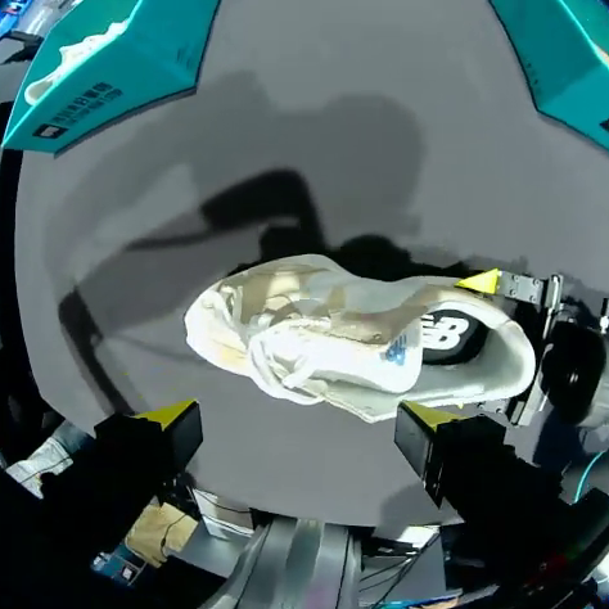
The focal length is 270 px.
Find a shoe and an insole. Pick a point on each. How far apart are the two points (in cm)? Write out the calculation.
Shoe: pixel (317, 333), depth: about 17.0 cm
Insole: pixel (455, 334), depth: about 19.9 cm
Offset across the image: about 11.4 cm
Depth offset = 19.9 - 17.0 = 2.9 cm
Total distance = sqrt(offset across the image^2 + depth offset^2) = sqrt(11.4^2 + 2.9^2) = 11.8 cm
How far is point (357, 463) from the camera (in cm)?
29.9
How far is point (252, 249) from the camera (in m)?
0.26
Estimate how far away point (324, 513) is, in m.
0.33
